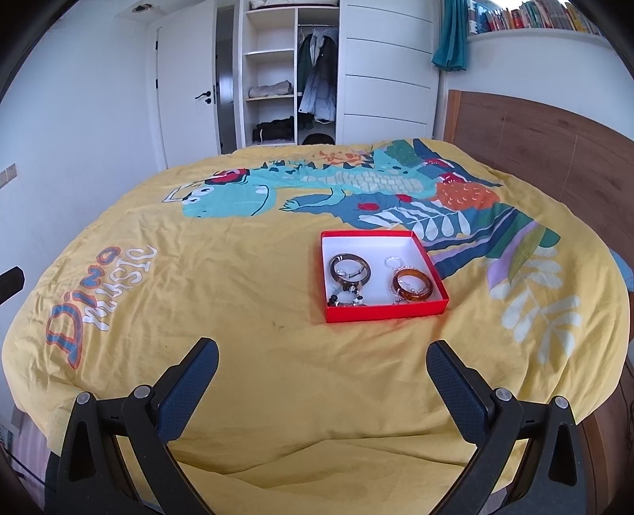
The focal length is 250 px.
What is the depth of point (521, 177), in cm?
75.0
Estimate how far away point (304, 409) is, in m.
0.26
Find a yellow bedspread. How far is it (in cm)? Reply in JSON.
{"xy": [316, 417], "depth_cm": 25.2}
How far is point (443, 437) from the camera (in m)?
0.21
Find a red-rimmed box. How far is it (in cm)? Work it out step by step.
Pixel: (373, 245)
Edges: (323, 277), (436, 270)
Size in pixels = √((436 − 323)² + (277 − 270)²) = 113 px
True size ≈ 21.1 cm
Depth = focal length × true size ÷ size in pixels = 250 × 21.1 ÷ 113 = 46.7 cm
